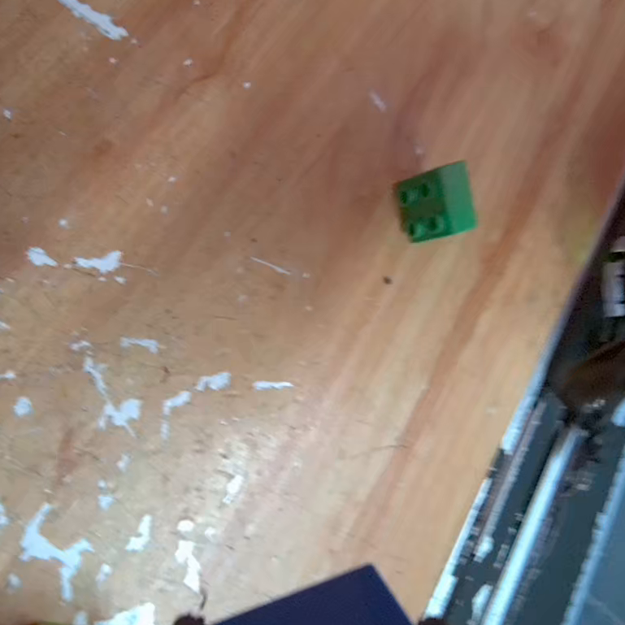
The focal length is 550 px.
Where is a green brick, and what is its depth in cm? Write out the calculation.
Pixel: (435, 196)
Endpoints: (400, 210), (471, 195)
Apparent span = √((471 - 400)² + (210 - 195)²) = 73 px
Physical span ≈ 3.6 cm
Distance = focal length × physical span / apparent span = 550 × 3.6 / 73 = 27.1 cm
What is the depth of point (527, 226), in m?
0.345
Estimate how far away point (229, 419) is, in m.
0.240
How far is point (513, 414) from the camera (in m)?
0.337
